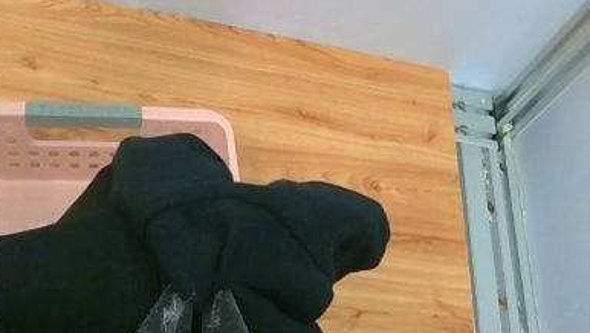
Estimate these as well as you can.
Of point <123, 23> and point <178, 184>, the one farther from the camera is point <123, 23>.
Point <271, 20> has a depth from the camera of 635 millimeters.
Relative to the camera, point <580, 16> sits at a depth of 623 millimeters.
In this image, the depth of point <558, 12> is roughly 627 millimeters.
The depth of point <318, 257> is 167 millimeters.
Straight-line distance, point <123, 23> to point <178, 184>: 487 millimeters.
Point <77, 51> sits 574 millimeters from the camera.
